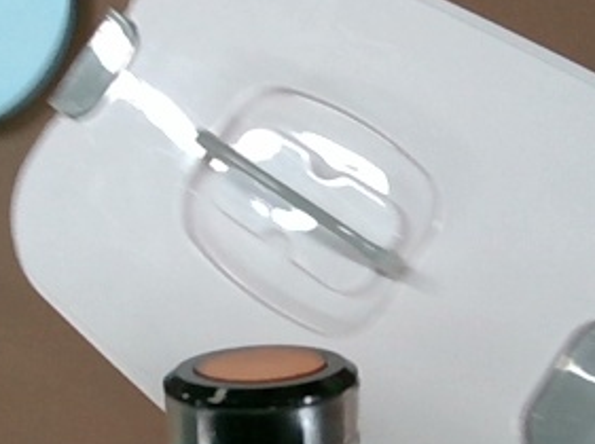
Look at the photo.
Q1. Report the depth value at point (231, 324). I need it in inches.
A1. 15.3 in or so.

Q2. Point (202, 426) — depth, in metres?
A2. Roughly 0.134 m.

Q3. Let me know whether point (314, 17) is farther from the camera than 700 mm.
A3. No

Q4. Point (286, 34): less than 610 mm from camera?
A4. Yes

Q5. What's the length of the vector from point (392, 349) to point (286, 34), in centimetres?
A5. Estimated: 16.6 cm.

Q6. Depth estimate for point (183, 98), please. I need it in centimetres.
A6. Roughly 42.6 cm.

